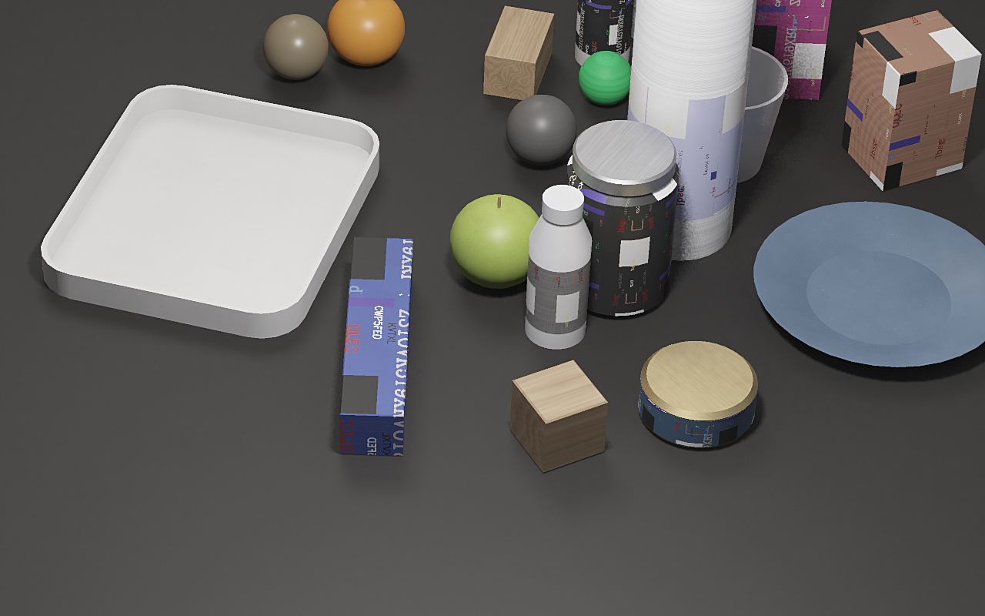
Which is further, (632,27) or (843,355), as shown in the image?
(632,27)

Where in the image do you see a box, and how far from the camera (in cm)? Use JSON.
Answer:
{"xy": [376, 347], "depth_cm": 213.0}

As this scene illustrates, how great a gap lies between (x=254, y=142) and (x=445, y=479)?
0.412 metres

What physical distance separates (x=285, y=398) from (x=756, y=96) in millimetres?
485

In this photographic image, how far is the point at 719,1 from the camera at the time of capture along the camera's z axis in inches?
83.67

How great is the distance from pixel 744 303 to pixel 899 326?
0.389 feet

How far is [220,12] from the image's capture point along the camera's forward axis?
2.507 m

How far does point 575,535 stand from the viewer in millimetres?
2048

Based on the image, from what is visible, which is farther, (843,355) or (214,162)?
(214,162)

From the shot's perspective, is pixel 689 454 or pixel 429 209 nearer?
pixel 689 454

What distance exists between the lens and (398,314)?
2.158m

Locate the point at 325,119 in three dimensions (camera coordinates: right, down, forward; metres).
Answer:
(-0.134, -0.151, 2.362)

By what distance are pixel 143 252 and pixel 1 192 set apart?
138 millimetres

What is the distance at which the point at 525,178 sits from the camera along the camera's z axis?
2349 mm

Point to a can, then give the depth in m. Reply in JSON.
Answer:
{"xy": [697, 394], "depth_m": 2.110}

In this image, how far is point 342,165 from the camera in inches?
92.48

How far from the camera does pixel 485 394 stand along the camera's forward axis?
2154mm

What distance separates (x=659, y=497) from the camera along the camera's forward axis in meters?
2.079

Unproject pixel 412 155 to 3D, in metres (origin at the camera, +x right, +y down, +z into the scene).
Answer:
(-0.065, -0.122, 2.366)
